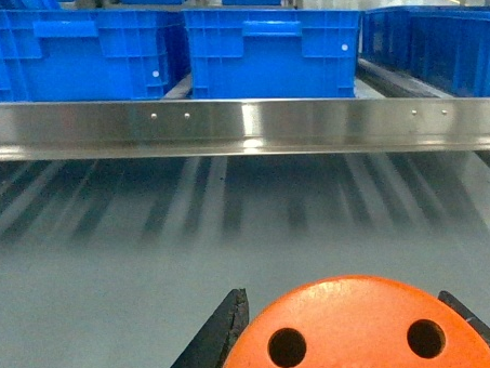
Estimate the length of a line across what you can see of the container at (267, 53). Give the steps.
Physical size ~ 29.4 cm
Edge pixels: (190, 53), (355, 53)
Apparent size = 355 - 190 = 165 px
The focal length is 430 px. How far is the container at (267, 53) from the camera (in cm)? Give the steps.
Depth = focal length * physical size / apparent size = 430 * 29.4 / 165 = 76.6 cm
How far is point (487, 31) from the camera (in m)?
0.80
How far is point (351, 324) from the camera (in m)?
0.07
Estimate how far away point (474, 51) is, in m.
0.86
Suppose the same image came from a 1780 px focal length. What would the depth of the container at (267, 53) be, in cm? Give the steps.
Depth = focal length * physical size / apparent size = 1780 * 29.4 / 165 = 317.2 cm
